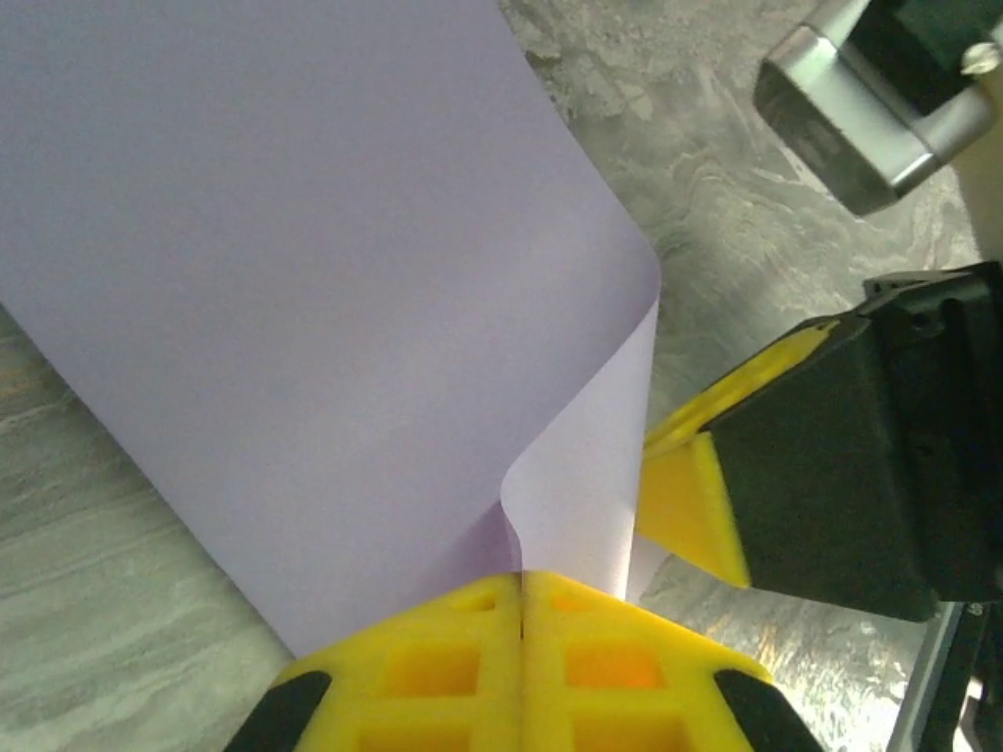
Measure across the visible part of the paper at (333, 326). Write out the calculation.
True size ~ 14.6 cm
Edges: (24, 326), (652, 326)
Size in pixels = 652 - 24 = 628 px
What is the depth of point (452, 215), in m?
0.144
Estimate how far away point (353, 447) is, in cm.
12.0
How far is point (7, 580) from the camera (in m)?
0.087
